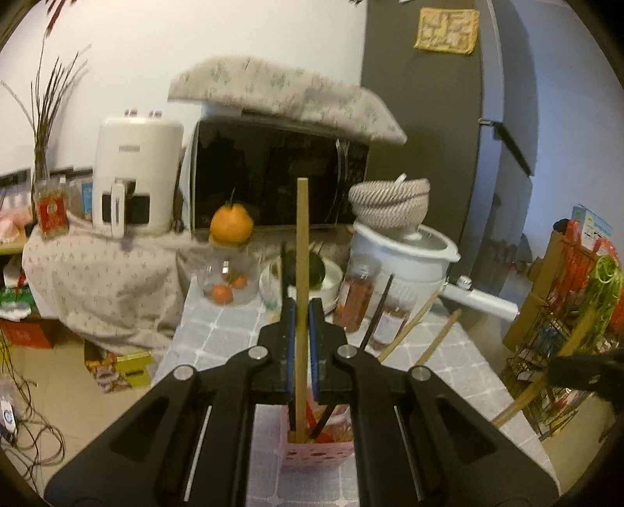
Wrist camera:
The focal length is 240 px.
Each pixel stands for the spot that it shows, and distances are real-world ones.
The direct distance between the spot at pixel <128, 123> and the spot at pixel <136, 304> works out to 41.5 cm.
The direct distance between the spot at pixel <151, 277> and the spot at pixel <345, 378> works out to 52.4 cm.
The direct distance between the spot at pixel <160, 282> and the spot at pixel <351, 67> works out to 104.8 cm.
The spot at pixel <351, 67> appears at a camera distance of 79.7 cm.
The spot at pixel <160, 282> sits 47.7 cm from the camera.
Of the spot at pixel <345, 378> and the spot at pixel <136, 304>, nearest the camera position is the spot at pixel <345, 378>.
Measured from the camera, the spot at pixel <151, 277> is 45.7 cm away.
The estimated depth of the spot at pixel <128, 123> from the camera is 37.0 cm.
